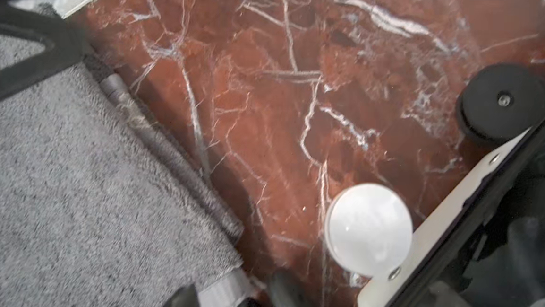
**Question:** Which sideways direction should the gripper take to stay clear of the gray towel at (50,234)? Format: JSON
**Answer:** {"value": "right"}

**Question:** To reach the black suitcase wheel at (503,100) in this image, which way should the gray towel at (50,234) go vertically? Format: JSON
**Answer:** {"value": "up"}

**Question:** Which way across the photo must the gray towel at (50,234) be dragged so that it reaches the black suitcase wheel? Answer right or left. Format: JSON
**Answer:** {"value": "right"}

